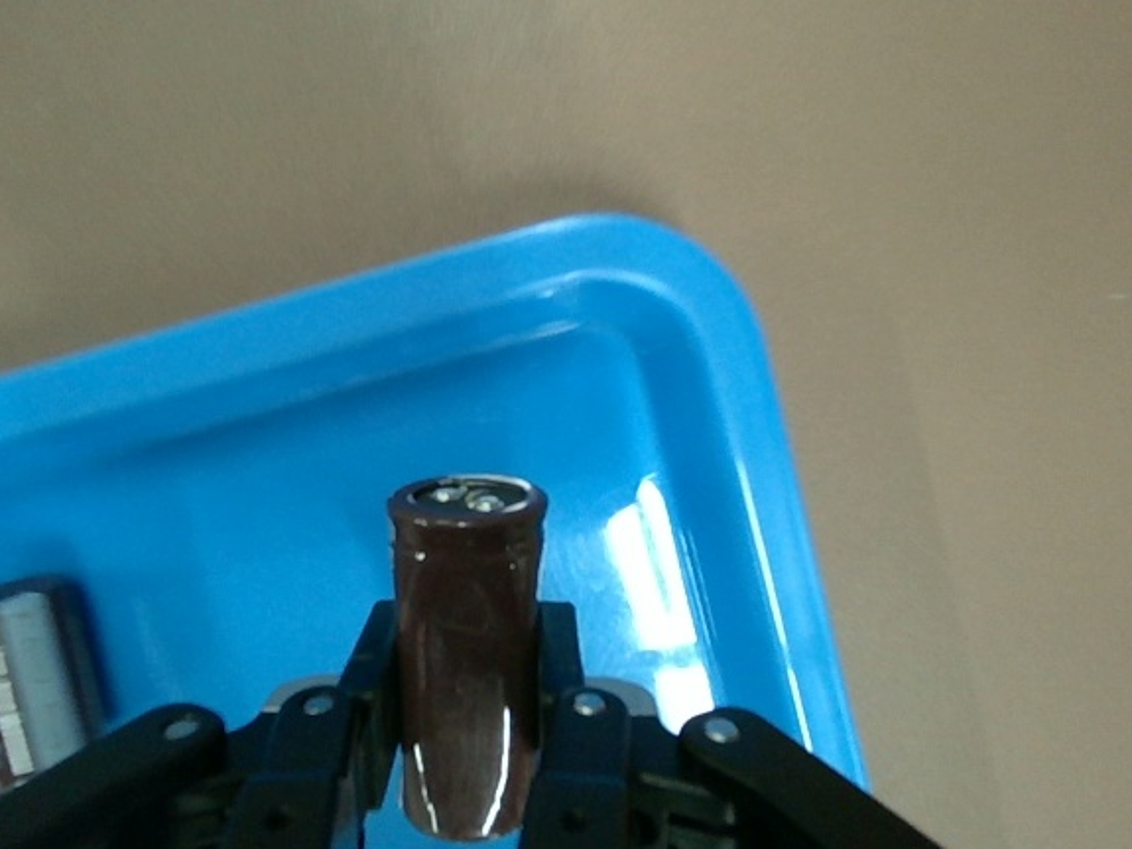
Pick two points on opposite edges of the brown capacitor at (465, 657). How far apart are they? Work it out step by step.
Actual span ≈ 2.5 cm
Opposite edges: (398, 657), (536, 657)
Span in the image = 536 − 398 = 138 px
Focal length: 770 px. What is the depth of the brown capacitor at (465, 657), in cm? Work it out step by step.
Depth = focal length × actual span / span in the image = 770 × 2.5 / 138 = 13.9 cm
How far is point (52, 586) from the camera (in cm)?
18.7
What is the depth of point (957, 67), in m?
0.187
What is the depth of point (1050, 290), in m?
0.193
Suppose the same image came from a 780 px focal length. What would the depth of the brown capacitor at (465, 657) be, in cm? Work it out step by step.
Depth = focal length × actual span / span in the image = 780 × 2.5 / 138 = 14.1 cm
